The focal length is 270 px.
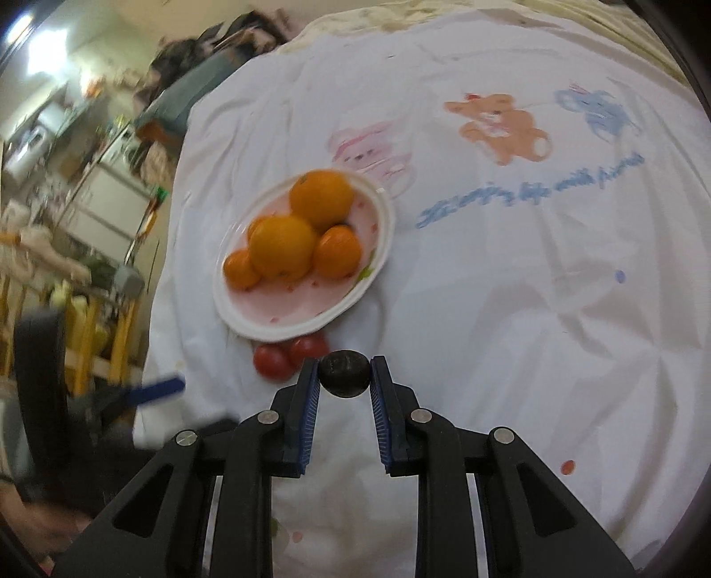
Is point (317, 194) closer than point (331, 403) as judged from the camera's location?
No

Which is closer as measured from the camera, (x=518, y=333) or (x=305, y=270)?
(x=518, y=333)

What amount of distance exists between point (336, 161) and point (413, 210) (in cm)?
13.6

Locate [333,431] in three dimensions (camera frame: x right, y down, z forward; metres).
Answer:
(-0.009, 0.101, 0.186)

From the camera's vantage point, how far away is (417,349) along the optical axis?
0.599ft

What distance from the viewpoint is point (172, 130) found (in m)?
0.392

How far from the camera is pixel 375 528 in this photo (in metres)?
0.131

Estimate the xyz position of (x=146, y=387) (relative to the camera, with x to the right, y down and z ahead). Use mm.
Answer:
(-167, 77, 177)

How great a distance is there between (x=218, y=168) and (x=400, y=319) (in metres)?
0.400

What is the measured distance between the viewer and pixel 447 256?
0.647 ft

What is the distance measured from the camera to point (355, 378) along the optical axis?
0.109m

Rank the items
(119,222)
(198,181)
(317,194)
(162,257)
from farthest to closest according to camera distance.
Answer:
(119,222)
(162,257)
(198,181)
(317,194)

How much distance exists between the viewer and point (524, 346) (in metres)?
0.152

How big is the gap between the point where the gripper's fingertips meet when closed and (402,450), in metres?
0.065

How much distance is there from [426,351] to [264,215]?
0.239 m

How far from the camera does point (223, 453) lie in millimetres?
64

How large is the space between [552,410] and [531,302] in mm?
78

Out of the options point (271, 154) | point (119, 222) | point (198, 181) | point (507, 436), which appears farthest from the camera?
point (119, 222)

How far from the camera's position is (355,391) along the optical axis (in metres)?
0.112

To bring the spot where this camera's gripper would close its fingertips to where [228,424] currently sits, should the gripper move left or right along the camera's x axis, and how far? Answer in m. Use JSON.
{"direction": "left", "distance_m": 0.075}

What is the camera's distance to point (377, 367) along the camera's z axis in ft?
0.351

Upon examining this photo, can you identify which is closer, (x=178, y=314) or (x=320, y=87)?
(x=178, y=314)

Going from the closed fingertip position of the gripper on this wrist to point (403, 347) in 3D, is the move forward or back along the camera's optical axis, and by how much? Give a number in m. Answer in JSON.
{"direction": "forward", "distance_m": 0.059}

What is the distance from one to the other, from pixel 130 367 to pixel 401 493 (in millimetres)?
1553

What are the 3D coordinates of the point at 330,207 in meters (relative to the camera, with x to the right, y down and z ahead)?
(-0.013, -0.081, 0.243)

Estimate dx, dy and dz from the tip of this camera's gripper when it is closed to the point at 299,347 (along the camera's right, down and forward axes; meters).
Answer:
(-0.036, 0.003, 0.076)

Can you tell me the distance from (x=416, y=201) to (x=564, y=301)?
0.154 m
